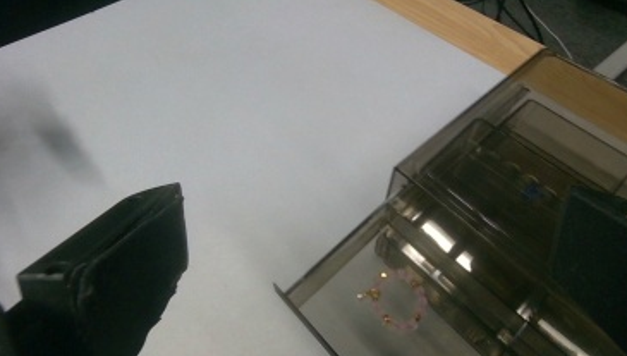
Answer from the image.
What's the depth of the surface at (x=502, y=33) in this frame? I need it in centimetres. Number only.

41.4

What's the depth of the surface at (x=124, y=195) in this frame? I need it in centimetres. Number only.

29.5

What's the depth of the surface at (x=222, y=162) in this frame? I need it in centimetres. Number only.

30.8

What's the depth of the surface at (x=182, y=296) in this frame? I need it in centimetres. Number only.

24.9

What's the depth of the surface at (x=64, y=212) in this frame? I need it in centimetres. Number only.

29.0

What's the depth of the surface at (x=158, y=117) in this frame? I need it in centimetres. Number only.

33.9

